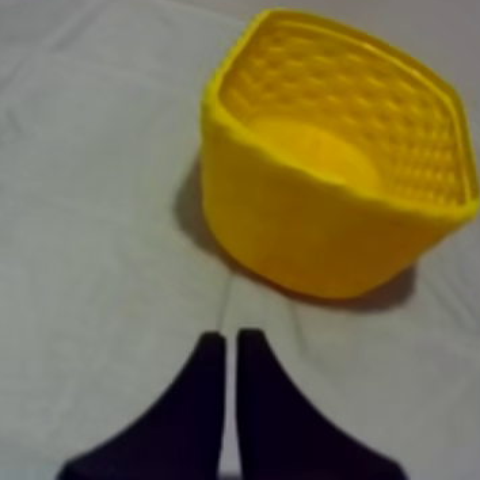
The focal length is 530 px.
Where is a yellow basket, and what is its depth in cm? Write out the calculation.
Location: (320, 206)
Edges: (204, 99), (457, 226)
Span in pixels = sqrt((457 - 204)^2 + (226 - 99)^2) = 283 px
Real span ≈ 15.8 cm
Distance = focal length * real span / span in pixels = 530 * 15.8 / 283 = 29.6 cm
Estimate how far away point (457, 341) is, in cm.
35.9
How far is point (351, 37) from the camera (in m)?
0.421
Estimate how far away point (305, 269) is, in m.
0.318
